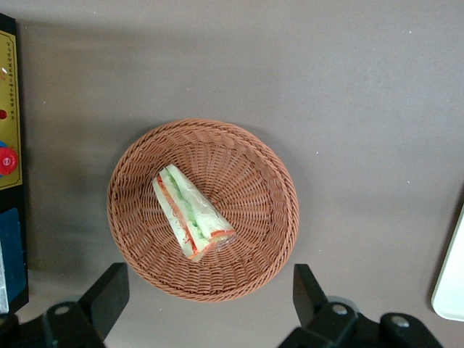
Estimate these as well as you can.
Question: How wide must the gripper open to fit around the basket?
Answer: 29.0 cm.

